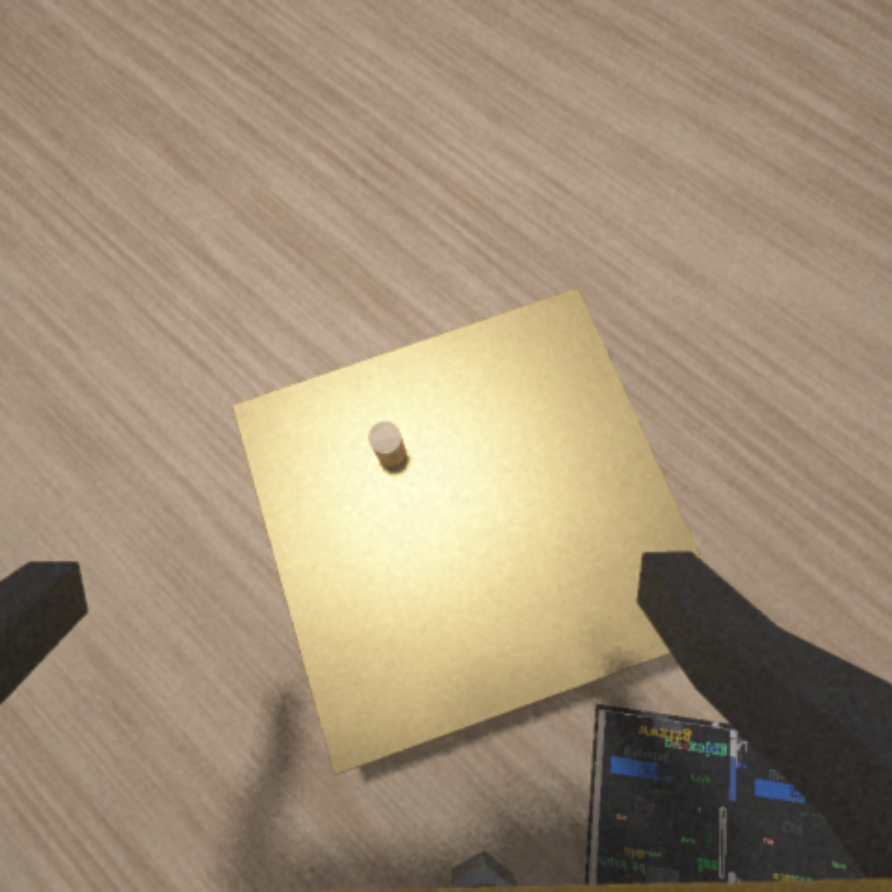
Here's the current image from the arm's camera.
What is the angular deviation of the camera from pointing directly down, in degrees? 14 deg
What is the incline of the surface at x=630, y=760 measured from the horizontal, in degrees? 0 deg
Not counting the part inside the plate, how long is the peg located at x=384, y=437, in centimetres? 2.2 cm
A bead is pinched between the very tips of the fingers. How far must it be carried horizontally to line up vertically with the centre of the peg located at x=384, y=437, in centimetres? 5.2 cm
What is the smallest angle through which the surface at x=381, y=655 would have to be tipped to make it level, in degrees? 0 deg
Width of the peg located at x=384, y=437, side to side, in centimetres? 1.2 cm
